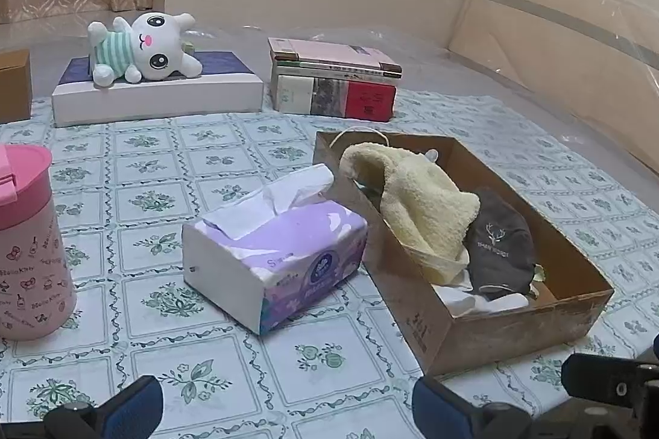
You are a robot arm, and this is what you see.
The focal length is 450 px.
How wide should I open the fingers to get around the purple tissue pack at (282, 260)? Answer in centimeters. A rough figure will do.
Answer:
Around 15 centimeters
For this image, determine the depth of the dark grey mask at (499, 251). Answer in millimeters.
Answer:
Around 401 millimeters
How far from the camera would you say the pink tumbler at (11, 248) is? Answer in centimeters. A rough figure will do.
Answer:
Around 28 centimeters
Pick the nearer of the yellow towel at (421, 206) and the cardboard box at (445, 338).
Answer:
The cardboard box
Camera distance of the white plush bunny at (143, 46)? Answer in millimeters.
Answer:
Around 638 millimeters
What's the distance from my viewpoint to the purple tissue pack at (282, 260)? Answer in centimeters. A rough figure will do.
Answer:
Around 34 centimeters
